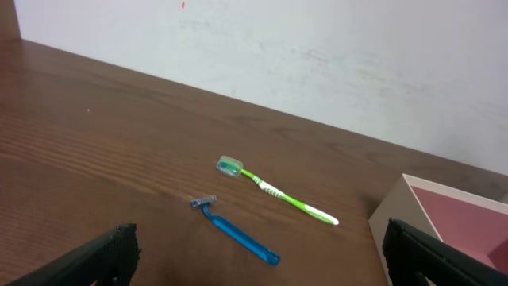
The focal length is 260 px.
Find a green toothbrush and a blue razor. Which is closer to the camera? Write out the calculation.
Green toothbrush: at (230, 166), depth ≈ 37.5 cm
Blue razor: at (262, 251), depth ≈ 27.8 cm
Compare the depths: 27.8 < 37.5
Closer to the camera: blue razor
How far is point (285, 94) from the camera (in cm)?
59.9
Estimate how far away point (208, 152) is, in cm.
41.0
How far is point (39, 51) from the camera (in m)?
0.54
